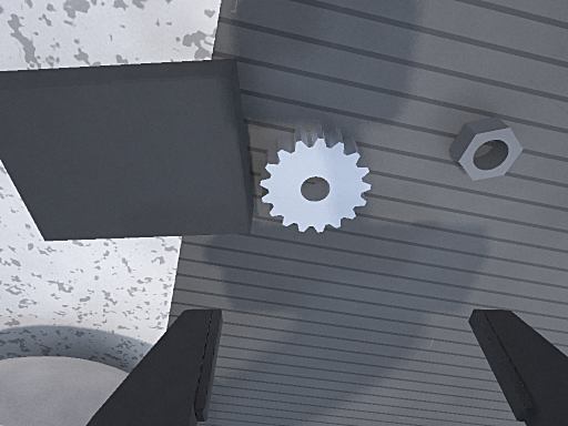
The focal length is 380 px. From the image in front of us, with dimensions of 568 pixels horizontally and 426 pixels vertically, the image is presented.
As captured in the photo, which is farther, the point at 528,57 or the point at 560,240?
the point at 560,240

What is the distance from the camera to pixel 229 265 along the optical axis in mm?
183

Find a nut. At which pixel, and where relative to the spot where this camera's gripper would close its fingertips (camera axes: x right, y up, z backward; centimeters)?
[492,159], offset (6.2, 4.7, -4.3)

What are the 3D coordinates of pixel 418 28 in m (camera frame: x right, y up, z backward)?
(0.043, 0.059, -0.122)

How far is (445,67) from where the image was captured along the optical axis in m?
0.129

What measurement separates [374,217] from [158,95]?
0.101 m

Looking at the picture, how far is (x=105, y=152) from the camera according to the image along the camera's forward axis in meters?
0.125

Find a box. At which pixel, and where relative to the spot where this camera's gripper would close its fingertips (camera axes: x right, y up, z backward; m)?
(128,149), offset (-0.067, 0.048, -0.022)

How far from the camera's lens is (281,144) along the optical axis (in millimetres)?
136

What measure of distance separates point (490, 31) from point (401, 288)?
0.120m

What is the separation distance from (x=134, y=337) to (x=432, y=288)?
16.3cm

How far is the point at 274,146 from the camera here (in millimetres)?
147

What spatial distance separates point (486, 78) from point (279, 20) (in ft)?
0.242

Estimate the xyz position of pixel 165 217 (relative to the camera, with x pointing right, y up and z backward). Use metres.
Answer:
(-0.043, -0.002, -0.140)

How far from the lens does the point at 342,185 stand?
14.2 cm

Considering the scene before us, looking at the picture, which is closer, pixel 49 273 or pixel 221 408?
pixel 49 273

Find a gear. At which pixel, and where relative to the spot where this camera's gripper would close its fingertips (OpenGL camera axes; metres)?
(311, 162), offset (-0.007, 0.045, -0.034)

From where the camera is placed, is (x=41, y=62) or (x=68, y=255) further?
(x=68, y=255)

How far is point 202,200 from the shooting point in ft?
0.444

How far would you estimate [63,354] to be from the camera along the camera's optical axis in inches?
8.80
